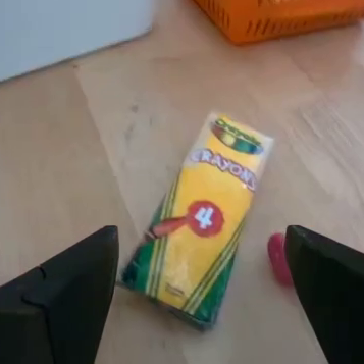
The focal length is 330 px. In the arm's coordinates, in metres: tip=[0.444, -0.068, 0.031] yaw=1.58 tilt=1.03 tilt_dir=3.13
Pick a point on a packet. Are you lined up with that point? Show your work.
Packet: pixel (198, 217)
Going straight down, the gripper lands at: (197, 254)
Offset right in the image: about 0.000 m
Offset up in the image: about 0.015 m
Image right, in the arm's axes = (cos(yaw), sin(yaw)) = (cos(1.58), sin(1.58)) = (-0.009, 1.000)
Image up, in the arm's axes = (-sin(yaw), cos(yaw)) = (-1.000, -0.009)
Move = offset right * image right + offset up * image up = 0.000 * (-0.009, 1.000) + 0.015 * (-1.000, -0.009) = (-0.015, 0.000) m
New position = tip + move = (0.444, -0.068) + (-0.015, 0.000) = (0.429, -0.068) m
Distance to move = sqrt((-0.015)^2 + 0.000^2) = 0.015 m
Lined up (within 0.02 m)? 0.015 < 0.02, so yes
